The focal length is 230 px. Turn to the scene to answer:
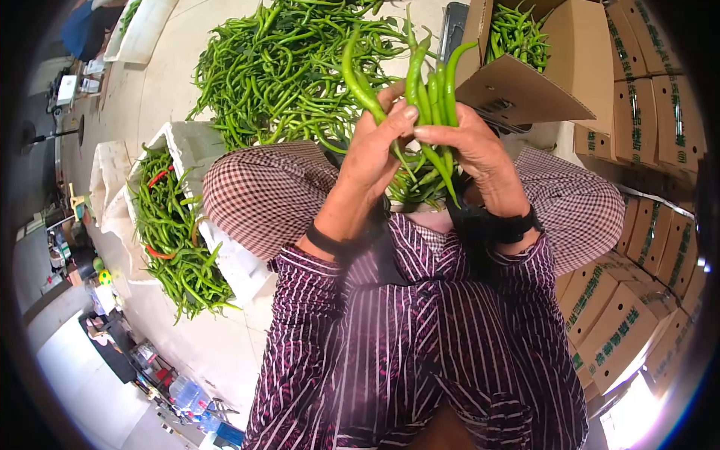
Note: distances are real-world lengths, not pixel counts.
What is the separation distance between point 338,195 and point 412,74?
160 mm

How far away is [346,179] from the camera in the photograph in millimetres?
254

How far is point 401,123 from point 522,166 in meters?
0.34

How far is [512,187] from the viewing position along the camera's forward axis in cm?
23.2

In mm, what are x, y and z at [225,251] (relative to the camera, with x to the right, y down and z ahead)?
(-377, 79, 571)

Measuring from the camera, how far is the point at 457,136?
215mm

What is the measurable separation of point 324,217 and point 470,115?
21.4 centimetres

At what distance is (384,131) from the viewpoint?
0.22 m

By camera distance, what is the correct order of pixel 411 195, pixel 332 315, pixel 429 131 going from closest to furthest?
pixel 429 131, pixel 332 315, pixel 411 195

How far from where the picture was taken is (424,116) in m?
0.24

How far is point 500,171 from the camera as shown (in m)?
0.23

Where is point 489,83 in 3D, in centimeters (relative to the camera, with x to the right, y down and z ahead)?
(22.3, -23.8, 29.4)

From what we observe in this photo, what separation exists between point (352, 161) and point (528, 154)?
0.40 metres

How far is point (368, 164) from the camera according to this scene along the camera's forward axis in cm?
23.7

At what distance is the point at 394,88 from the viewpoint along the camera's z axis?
9.60 inches

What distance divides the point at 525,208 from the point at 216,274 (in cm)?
75.3

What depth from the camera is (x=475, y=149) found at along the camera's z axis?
8.55 inches

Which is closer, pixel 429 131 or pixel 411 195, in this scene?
pixel 429 131

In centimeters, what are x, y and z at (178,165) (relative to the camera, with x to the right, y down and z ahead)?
(-49.2, -15.2, 46.8)

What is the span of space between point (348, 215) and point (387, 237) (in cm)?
11.3

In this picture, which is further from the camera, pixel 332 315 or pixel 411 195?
pixel 411 195

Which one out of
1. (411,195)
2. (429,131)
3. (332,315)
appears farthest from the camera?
(411,195)
